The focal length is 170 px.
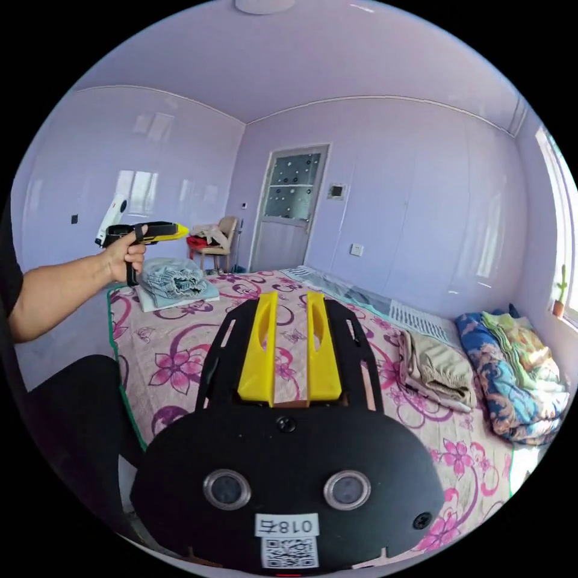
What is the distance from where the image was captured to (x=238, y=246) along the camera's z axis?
2152 millimetres

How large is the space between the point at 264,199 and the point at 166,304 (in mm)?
1864

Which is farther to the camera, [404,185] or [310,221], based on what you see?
[310,221]

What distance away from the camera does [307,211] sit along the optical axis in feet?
5.199

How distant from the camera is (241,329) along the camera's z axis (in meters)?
0.087

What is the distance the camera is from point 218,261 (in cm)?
233.2

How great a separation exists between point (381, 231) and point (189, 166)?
7.879ft

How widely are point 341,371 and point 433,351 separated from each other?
0.625m

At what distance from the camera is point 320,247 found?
5.128 feet

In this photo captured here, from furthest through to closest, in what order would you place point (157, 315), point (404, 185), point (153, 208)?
point (153, 208) > point (404, 185) > point (157, 315)

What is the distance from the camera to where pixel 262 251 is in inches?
78.85

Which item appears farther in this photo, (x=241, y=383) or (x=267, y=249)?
(x=267, y=249)

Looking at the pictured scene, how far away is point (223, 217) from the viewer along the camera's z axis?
2.318m

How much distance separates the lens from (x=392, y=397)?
1.077ft

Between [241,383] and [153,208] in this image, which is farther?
[153,208]

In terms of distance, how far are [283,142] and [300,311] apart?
2.096m

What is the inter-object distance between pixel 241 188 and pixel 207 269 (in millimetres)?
1259

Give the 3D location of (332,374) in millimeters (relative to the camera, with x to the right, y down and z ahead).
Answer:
(19, 33, 65)

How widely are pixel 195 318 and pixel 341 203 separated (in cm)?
147.8

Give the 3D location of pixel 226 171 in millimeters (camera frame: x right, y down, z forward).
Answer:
(-908, -1819, 2040)

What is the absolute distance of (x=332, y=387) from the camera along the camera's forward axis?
0.200 feet

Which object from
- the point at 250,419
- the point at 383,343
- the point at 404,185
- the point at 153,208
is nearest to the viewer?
the point at 250,419

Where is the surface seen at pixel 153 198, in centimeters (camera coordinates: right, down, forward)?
(-163.8, -116.4, 148.0)
